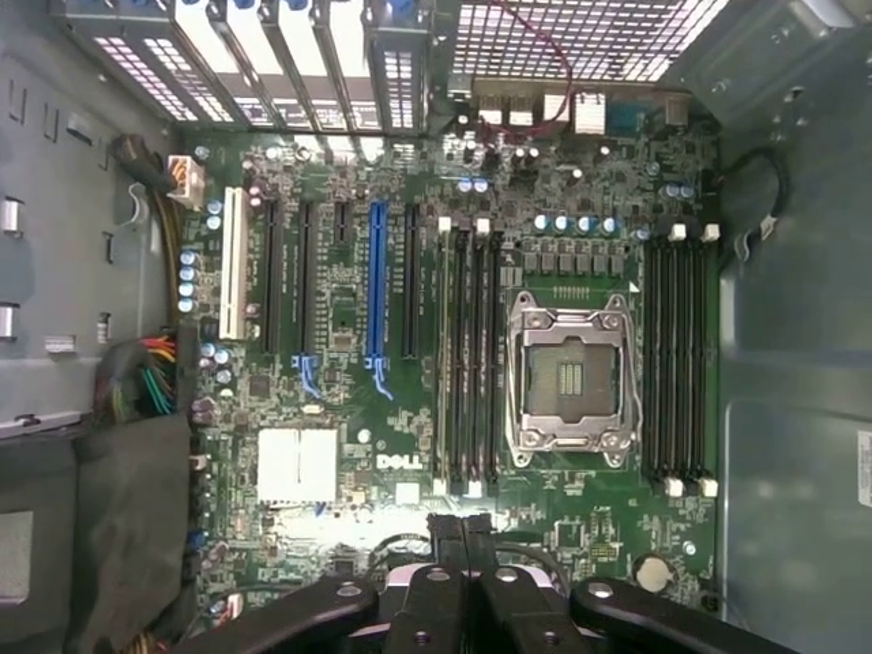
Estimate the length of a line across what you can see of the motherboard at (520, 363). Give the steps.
Real size ≈ 30.3 cm
Edge pixels: (200, 363), (715, 363)
Size in pixels = 715 - 200 = 515 px
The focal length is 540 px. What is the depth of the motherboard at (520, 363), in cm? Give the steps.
Distance = focal length * real size / size in pixels = 540 * 30.3 / 515 = 31.8 cm
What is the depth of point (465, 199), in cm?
32.1
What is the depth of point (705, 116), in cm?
32.8
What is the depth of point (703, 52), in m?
0.251
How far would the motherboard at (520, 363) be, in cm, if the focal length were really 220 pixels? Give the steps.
Distance = focal length * real size / size in pixels = 220 * 30.3 / 515 = 12.9 cm
